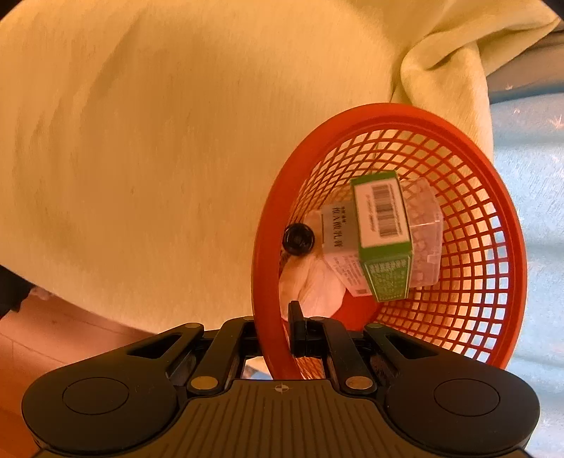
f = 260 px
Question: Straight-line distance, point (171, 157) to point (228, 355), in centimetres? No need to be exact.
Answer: Close to 22 centimetres.

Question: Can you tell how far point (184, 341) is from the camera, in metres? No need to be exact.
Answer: Its depth is about 0.07 metres.

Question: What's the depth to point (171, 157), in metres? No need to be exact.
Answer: Its depth is about 0.24 metres.

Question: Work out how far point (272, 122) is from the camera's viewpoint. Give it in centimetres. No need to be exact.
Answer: 27 centimetres from the camera.

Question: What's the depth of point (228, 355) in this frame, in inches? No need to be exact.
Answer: 3 inches, roughly.

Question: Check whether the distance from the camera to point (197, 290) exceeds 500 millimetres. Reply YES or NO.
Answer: NO

